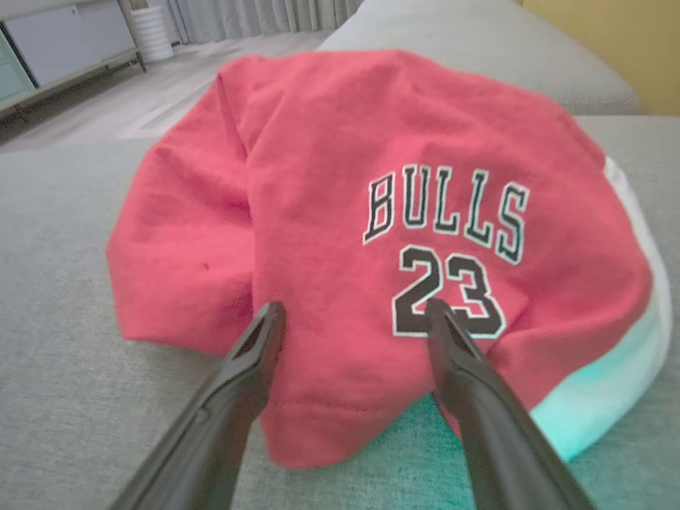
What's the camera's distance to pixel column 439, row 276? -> Roughly 12.0 cm from the viewpoint.
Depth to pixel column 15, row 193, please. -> 29.9 cm.
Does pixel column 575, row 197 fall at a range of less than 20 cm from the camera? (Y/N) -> Y
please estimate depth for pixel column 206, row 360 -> Looks like 14.4 cm.
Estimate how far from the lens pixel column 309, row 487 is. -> The camera is 10.6 cm from pixel column 309, row 487.
